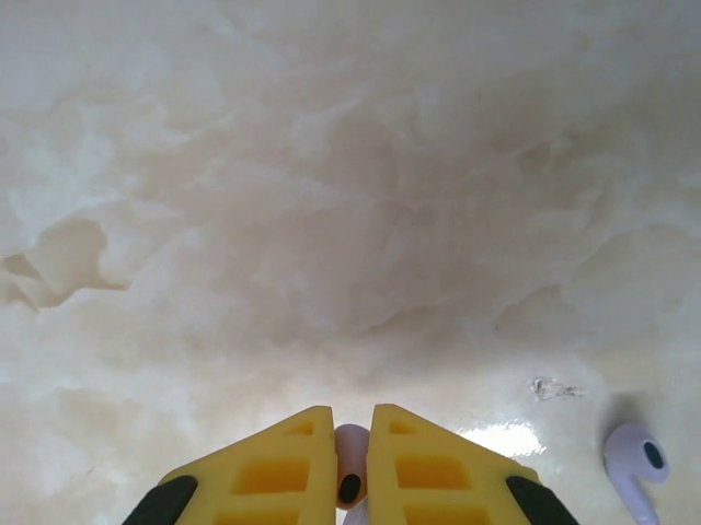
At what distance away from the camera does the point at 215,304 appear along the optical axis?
137 millimetres

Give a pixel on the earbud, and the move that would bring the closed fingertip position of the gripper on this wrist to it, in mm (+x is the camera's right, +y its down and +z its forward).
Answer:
(633,459), offset (76, 17, 22)

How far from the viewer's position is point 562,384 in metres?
0.126

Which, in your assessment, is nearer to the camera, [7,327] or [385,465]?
[385,465]

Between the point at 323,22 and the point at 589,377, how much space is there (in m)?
0.129

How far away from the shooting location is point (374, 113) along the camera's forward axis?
0.125 meters

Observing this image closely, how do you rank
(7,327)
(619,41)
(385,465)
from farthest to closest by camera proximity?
(7,327), (619,41), (385,465)

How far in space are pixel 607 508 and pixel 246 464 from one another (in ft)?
0.383

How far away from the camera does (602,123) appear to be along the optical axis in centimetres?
11.8

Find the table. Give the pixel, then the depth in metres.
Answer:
(329, 197), 0.129 metres

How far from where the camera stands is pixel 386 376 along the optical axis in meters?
0.132

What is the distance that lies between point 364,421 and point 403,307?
38 millimetres

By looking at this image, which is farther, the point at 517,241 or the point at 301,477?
the point at 517,241

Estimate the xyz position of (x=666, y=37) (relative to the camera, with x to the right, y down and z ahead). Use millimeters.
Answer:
(84, -61, 114)

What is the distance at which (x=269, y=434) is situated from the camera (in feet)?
0.254

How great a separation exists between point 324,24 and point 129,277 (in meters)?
0.099

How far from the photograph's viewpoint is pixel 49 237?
142 mm

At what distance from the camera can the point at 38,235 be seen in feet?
0.468

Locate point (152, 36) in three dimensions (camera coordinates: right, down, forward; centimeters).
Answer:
(-6.1, -7.1, 13.1)
